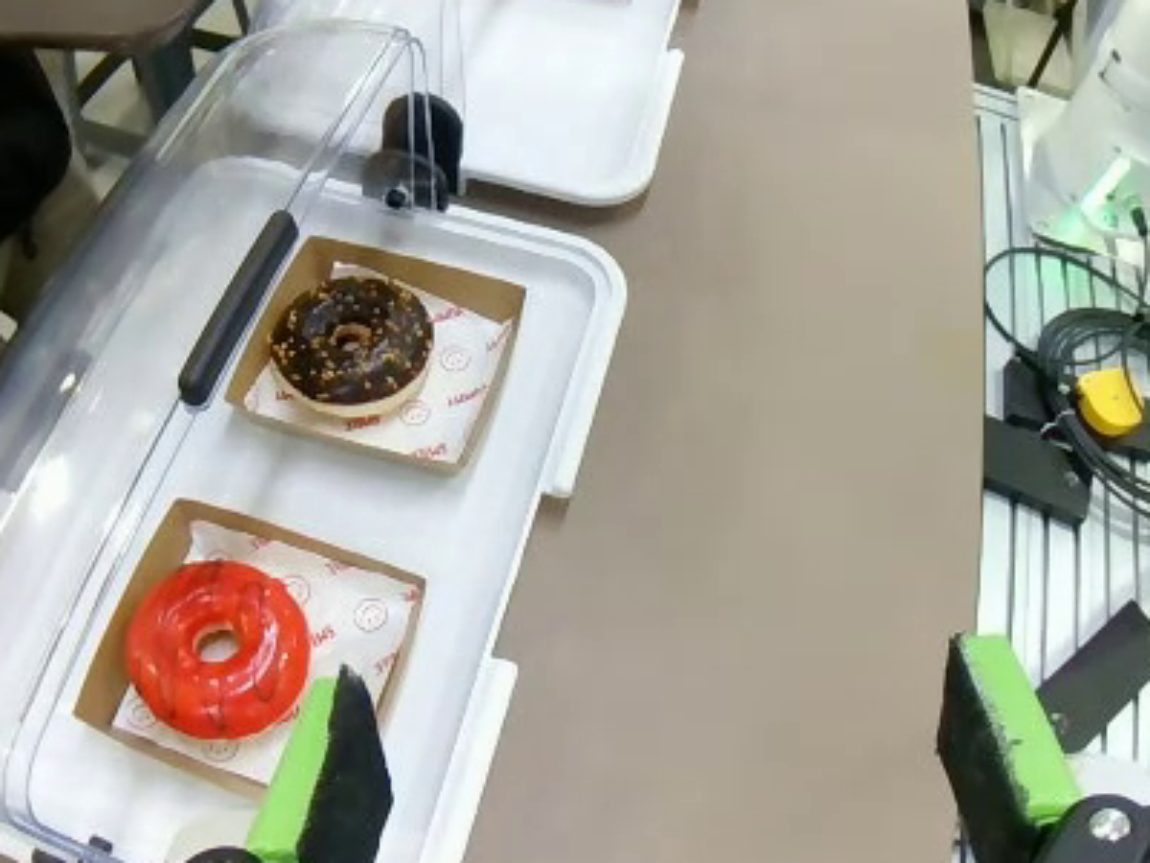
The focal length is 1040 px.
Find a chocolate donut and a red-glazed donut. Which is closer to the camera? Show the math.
Chocolate donut: pixel (355, 338), depth ≈ 59.4 cm
Red-glazed donut: pixel (234, 697), depth ≈ 45.6 cm
Comparison: 45.6 < 59.4
Closer to the camera: red-glazed donut
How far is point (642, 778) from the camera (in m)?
0.494
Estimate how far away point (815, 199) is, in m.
0.740
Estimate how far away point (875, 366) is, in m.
0.658
